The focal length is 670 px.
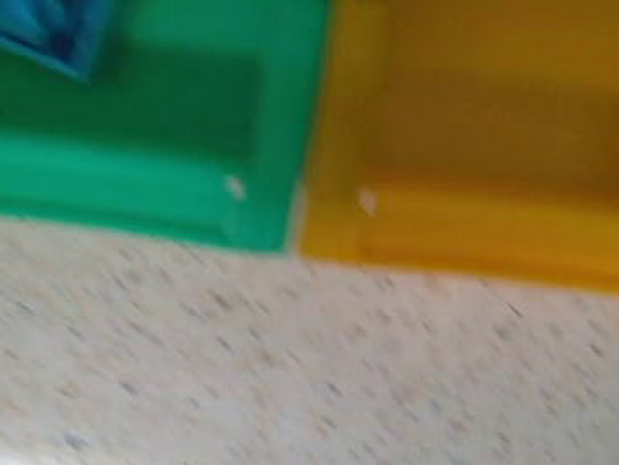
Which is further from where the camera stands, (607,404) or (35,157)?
(607,404)

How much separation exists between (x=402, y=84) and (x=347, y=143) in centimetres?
6.5

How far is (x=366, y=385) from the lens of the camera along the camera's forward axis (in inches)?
8.10

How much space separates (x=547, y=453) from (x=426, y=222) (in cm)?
9.6

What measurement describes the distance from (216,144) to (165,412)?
8.4 centimetres

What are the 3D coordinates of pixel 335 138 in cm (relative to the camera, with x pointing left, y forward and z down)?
(-0.5, 13.7, -1.9)

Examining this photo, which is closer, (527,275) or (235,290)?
(527,275)

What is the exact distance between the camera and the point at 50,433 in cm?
20.4

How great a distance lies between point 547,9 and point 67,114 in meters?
0.139

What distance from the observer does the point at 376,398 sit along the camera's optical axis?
20.6 cm

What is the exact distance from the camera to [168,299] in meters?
0.202

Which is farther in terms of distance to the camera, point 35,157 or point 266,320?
point 266,320

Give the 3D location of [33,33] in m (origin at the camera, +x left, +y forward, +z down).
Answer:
(0.069, 0.163, -0.050)

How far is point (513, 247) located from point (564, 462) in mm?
85

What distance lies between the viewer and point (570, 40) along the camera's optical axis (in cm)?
19.5

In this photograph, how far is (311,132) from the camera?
137 millimetres

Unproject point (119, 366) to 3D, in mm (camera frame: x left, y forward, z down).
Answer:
(60, 203, 42)

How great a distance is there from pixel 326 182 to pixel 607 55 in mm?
100

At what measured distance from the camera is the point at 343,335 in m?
0.204

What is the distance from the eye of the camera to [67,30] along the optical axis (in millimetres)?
171

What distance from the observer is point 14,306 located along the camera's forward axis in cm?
20.1
